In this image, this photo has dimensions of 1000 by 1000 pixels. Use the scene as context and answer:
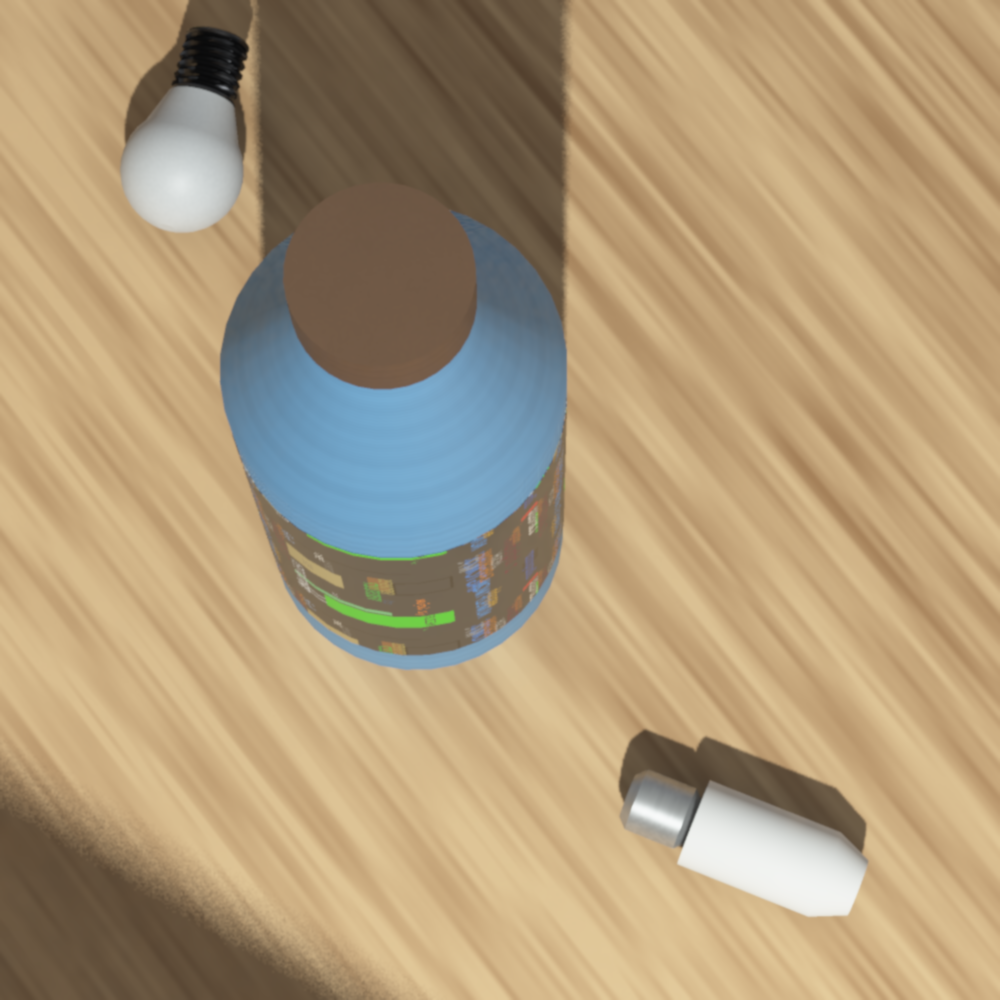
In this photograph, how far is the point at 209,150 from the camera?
2.202ft

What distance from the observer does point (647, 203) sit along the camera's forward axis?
2.271ft

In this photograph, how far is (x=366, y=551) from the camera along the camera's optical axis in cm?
57.0

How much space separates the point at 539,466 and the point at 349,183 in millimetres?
147

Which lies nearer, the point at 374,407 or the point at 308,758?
the point at 374,407

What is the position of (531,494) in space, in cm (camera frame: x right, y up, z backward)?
(0.5, 0.1, -57.5)

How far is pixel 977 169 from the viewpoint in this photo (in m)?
0.693

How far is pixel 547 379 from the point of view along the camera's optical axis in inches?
21.91

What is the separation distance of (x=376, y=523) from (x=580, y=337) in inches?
5.56

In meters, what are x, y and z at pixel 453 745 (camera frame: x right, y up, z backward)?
(-0.009, -0.049, -0.664)

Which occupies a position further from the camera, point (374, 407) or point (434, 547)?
point (434, 547)

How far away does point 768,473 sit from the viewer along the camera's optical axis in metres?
0.677

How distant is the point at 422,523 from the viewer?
555 mm

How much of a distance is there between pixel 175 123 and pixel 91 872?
15.2 cm

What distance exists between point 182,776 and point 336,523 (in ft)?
0.408

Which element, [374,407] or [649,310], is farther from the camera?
[649,310]

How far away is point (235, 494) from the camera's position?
2.224ft

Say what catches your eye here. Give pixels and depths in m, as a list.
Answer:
- bulb (190,139): 0.670 m
